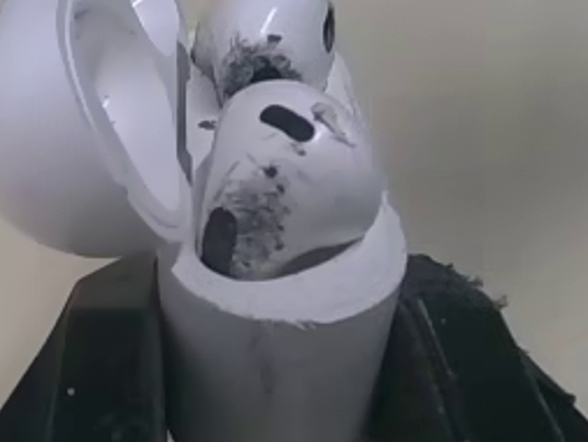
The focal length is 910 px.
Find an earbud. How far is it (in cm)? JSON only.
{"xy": [291, 182], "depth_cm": 6.9}
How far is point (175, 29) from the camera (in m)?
0.094
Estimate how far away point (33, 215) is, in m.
0.076
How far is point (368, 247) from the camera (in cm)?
7.1
